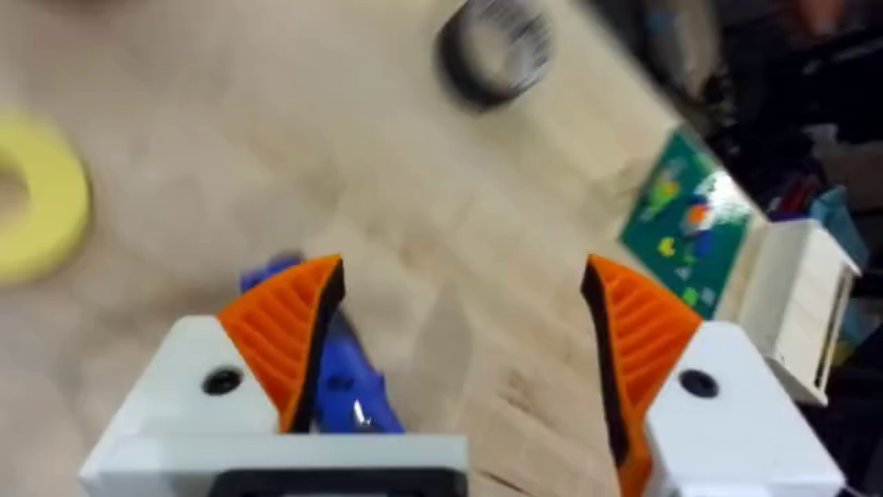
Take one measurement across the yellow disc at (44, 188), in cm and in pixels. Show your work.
Actual size ≈ 8.2 cm
Opposite edges: (44, 124), (44, 272)
Size in the image = 272 − 124 = 148 px
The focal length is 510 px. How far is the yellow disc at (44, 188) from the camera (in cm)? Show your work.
Distance from the camera = focal length × actual size / size in the image = 510 × 8.2 / 148 = 28.3 cm
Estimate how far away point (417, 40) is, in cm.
40.8
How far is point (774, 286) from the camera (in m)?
0.568
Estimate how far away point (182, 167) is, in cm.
32.5
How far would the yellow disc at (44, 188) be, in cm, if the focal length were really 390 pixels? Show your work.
Distance from the camera = focal length × actual size / size in the image = 390 × 8.2 / 148 = 21.6 cm
